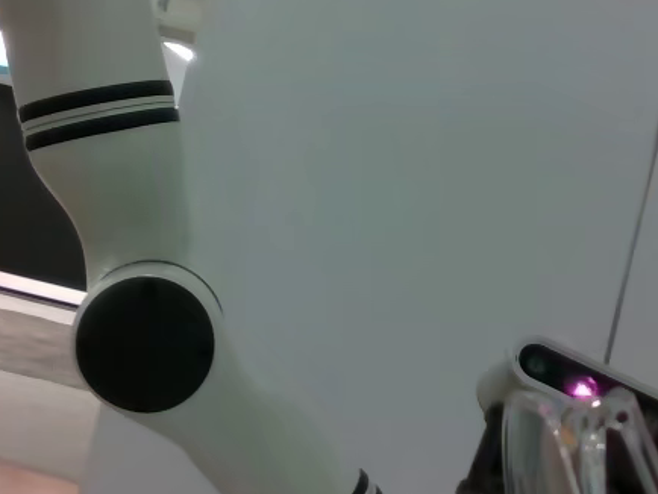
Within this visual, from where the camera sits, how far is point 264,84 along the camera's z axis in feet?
2.437

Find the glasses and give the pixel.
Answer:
(570, 476)

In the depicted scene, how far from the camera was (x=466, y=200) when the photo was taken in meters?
0.712

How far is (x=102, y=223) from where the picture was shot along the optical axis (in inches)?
16.52

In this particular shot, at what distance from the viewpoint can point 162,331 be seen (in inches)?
15.81

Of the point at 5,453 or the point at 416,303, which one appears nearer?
the point at 416,303

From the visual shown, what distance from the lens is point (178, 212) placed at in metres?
0.429

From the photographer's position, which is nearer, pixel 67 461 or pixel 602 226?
pixel 602 226

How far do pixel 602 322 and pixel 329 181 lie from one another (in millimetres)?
236

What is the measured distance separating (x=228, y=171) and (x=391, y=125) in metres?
0.139

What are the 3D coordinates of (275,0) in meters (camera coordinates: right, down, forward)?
(-0.044, -0.202, 0.745)

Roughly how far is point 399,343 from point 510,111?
200 mm

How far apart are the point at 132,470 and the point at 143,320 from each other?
372mm

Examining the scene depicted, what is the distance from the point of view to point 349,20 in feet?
2.404

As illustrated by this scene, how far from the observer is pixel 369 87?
0.727 m

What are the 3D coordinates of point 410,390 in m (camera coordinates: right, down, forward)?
(0.063, 0.111, 0.717)

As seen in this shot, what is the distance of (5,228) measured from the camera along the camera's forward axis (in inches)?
161.11
